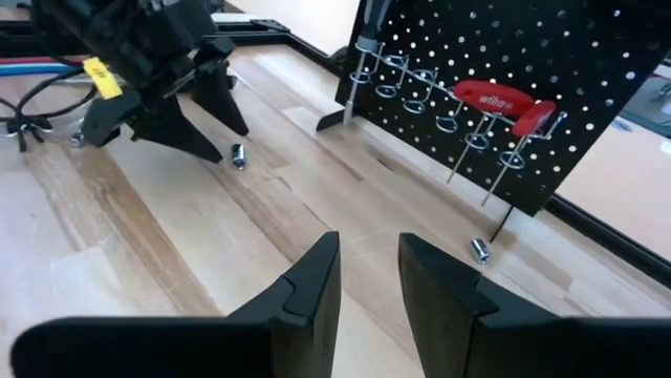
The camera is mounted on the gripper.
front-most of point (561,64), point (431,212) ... point (561,64)
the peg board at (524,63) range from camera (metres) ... 0.338
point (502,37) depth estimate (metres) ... 0.341
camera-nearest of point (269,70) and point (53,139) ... point (53,139)
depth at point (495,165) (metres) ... 0.389
